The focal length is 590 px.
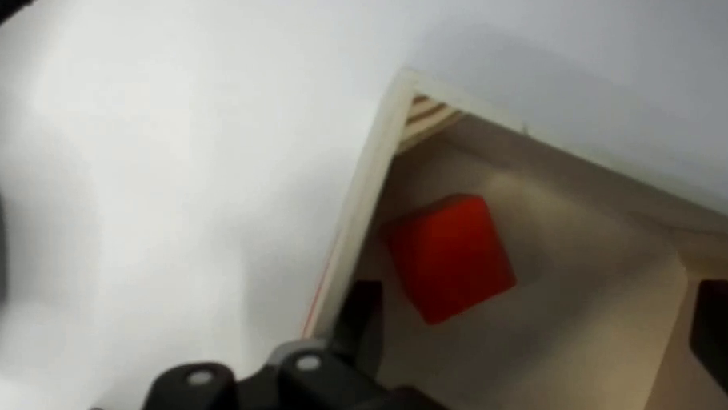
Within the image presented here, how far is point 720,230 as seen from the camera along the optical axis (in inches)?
6.47

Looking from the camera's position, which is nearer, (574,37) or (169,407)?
(169,407)

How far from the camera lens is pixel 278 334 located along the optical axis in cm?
19.5

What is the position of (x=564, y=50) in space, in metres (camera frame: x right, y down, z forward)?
(0.069, -0.053, 0.198)

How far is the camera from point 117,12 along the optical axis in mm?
188

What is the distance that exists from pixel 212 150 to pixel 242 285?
44mm

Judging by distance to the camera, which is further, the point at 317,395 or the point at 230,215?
the point at 230,215

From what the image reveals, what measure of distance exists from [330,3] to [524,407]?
15.2 cm

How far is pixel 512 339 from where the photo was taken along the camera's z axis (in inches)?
7.85

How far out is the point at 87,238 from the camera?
19.0cm

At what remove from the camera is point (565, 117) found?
199mm

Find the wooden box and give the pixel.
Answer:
[630,170]

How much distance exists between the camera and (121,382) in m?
0.192

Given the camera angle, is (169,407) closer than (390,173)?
Yes

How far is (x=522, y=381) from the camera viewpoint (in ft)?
0.658

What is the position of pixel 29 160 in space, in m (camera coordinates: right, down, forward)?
(-0.099, -0.013, 0.188)

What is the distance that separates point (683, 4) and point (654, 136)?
47mm

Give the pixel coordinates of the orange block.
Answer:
[456, 259]

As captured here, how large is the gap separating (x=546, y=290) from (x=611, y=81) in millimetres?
76
